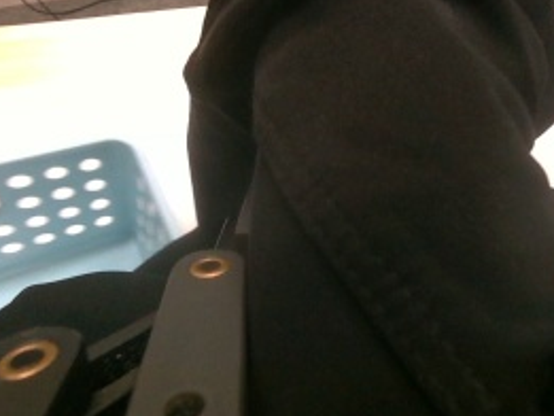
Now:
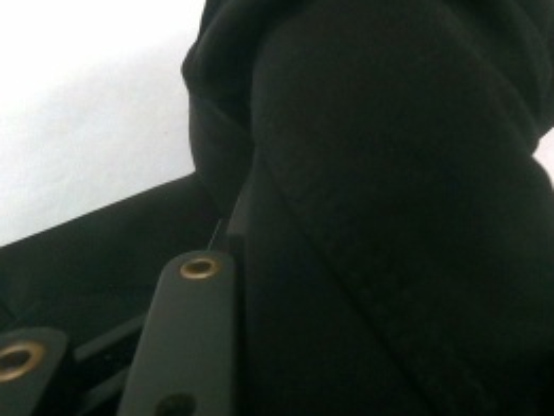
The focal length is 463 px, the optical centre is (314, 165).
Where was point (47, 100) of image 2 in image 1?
hidden
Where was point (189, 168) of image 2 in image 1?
hidden
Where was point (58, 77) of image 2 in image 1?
hidden
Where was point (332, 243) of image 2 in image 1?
on the gripper
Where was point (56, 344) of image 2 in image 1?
on the gripper
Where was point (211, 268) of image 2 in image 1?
on the gripper
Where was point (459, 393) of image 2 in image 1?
on the gripper
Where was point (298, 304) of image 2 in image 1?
on the gripper
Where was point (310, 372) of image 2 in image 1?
on the gripper
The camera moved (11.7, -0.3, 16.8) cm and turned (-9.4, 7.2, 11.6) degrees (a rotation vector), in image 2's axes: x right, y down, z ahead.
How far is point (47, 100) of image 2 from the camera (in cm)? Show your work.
Match in image 1: hidden, so can't triangulate
Depth by eye ≈ 17.4 cm
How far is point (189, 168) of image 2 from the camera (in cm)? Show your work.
Match in image 1: hidden, so can't triangulate
Depth by eye ≈ 17.3 cm
